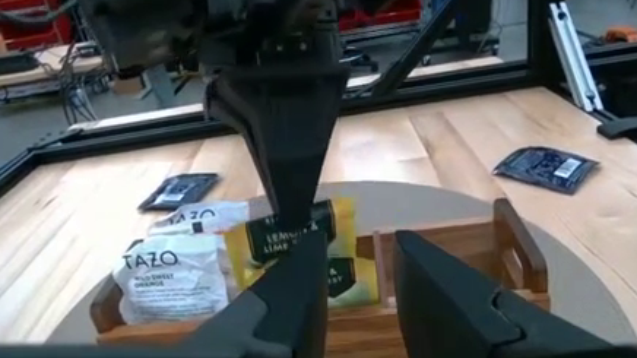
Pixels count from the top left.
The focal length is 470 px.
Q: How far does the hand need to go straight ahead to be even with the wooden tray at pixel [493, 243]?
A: 16.6 cm
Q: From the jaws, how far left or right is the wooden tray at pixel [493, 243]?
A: right 9.8 cm
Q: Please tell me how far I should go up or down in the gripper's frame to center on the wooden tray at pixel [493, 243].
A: down 8.7 cm
